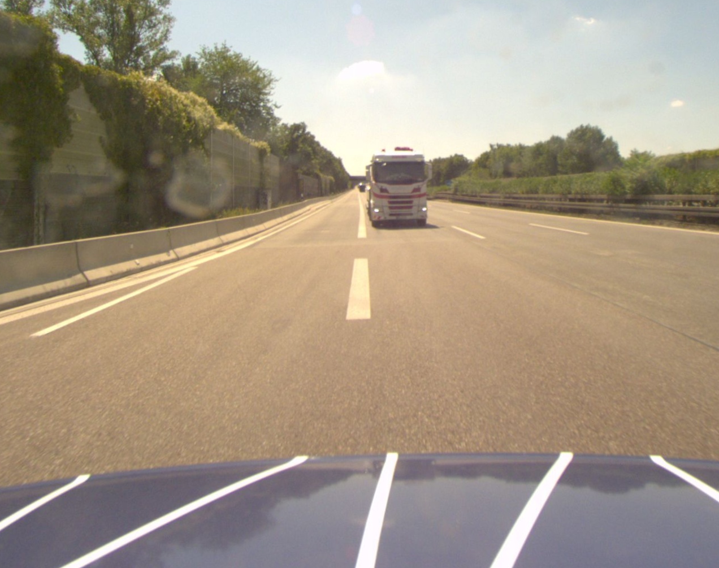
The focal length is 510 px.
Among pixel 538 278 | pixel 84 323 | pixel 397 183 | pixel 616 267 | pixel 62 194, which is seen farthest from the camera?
pixel 397 183

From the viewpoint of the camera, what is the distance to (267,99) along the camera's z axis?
43.2m

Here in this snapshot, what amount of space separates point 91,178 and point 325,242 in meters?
7.53

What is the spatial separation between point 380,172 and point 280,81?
26.8 metres

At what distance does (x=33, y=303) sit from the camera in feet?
28.4

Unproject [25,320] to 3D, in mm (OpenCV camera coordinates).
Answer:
(-4840, 468, 8052)

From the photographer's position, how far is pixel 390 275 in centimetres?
1041

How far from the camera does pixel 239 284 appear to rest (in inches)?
404

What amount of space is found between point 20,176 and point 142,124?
4.82 meters

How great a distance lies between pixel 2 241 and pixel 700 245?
15706 millimetres

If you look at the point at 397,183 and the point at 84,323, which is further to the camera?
the point at 397,183

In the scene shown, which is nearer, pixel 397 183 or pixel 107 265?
pixel 107 265

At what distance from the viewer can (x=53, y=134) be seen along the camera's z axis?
10.7m

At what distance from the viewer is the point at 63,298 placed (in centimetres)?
924

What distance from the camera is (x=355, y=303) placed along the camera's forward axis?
26.5 ft

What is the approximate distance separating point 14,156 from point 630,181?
22.1m

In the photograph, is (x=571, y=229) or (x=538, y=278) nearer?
(x=538, y=278)

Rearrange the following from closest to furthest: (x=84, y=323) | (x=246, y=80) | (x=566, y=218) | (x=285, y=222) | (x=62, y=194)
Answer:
1. (x=84, y=323)
2. (x=62, y=194)
3. (x=566, y=218)
4. (x=285, y=222)
5. (x=246, y=80)

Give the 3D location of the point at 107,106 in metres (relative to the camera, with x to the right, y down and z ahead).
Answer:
(-6.30, -4.49, 12.82)

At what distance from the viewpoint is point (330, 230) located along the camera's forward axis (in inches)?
896

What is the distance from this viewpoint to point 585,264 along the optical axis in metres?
10.6

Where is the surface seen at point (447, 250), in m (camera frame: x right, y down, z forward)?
(2.43, -0.93, 13.87)

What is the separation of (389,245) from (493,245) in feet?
11.0
